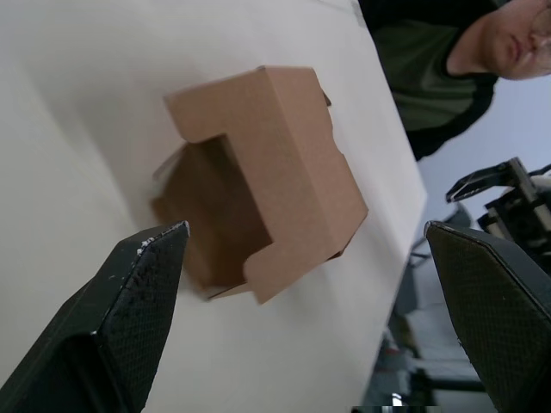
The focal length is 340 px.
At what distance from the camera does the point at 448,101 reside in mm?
909

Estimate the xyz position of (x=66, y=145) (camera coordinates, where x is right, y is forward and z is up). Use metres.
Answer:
(-0.092, 0.148, 0.026)

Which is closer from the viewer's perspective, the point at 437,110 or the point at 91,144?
the point at 91,144

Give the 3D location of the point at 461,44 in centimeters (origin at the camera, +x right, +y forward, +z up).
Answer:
(47.6, 86.5, 41.0)

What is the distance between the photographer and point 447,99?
2.975ft

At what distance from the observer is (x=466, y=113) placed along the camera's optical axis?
92.2cm

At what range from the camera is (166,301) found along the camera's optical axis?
84 millimetres

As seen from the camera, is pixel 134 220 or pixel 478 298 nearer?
pixel 478 298

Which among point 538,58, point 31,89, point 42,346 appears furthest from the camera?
point 538,58

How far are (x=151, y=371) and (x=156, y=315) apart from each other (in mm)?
12

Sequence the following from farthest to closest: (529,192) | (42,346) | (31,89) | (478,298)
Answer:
(529,192)
(31,89)
(478,298)
(42,346)

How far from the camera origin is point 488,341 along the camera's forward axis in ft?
0.232

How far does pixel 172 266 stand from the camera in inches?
3.49

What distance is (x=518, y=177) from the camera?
246 mm

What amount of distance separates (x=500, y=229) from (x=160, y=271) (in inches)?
10.67

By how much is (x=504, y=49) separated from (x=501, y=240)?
98.9 cm

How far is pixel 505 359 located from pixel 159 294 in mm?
73

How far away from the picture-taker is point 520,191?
0.247 metres

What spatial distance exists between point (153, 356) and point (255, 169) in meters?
0.085

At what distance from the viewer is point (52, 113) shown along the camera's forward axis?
0.483 ft

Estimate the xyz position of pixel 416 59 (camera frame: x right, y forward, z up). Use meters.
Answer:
(0.366, 0.883, 0.377)

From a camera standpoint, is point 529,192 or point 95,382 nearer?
point 95,382

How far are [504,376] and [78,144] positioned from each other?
0.171 m
